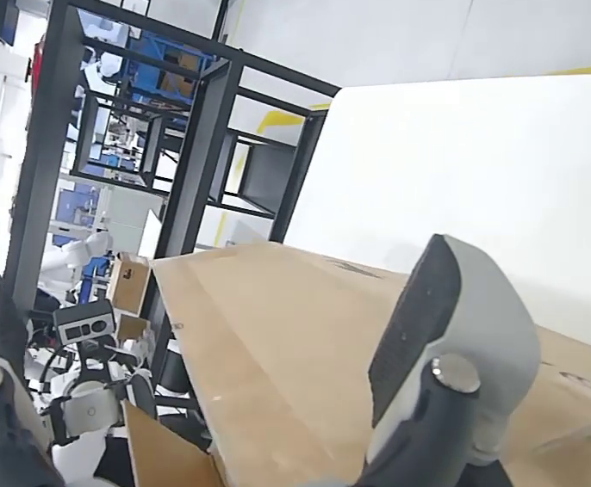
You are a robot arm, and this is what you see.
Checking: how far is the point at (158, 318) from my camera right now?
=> 92 centimeters
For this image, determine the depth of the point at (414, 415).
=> 8 centimeters
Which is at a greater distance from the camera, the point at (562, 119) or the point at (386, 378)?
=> The point at (562, 119)
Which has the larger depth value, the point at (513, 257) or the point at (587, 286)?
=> The point at (513, 257)
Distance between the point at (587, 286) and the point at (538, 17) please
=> 109 centimeters
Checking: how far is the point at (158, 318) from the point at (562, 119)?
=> 82 centimeters
